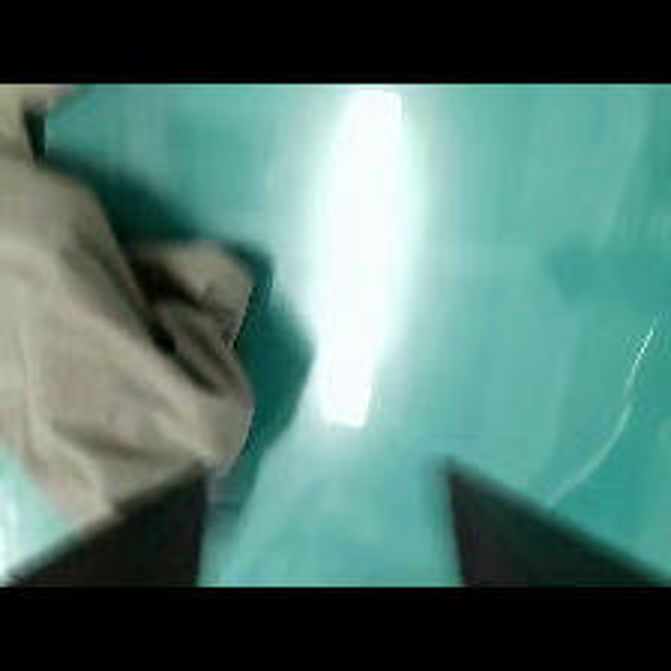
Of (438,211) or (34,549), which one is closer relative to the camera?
(438,211)

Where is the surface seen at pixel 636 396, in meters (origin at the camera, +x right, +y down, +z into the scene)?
(0.165, 0.012, 0.330)

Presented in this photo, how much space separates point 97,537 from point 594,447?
29.1 cm

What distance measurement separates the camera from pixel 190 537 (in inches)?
5.30

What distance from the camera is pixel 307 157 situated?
14.51 inches

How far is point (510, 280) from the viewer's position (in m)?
0.34

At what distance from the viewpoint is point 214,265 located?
39.8cm

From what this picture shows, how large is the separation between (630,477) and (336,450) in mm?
155

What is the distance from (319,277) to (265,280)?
3.3 cm

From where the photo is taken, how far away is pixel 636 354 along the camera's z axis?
0.32 metres

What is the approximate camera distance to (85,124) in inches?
16.56

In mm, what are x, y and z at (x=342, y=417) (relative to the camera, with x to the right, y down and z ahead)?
(30, 26, 397)

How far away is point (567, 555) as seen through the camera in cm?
11.5

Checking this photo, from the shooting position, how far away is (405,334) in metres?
0.37

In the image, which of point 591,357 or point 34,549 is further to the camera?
point 34,549

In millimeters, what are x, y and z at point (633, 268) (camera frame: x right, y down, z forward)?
(157, -48, 316)

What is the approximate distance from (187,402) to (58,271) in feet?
0.34

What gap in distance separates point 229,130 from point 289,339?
0.12 metres

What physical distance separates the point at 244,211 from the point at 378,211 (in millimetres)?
79

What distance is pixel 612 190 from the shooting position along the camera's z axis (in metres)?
0.31
